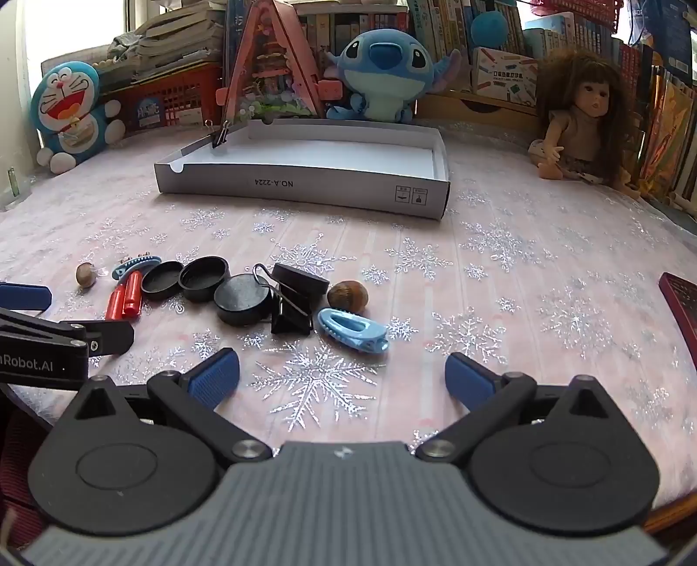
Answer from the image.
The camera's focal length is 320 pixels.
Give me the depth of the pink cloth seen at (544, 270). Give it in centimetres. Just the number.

21.7

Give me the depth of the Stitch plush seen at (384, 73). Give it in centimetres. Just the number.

39.3

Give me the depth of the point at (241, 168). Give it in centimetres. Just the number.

27.1

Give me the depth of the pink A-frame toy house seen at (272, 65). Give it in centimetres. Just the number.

42.6

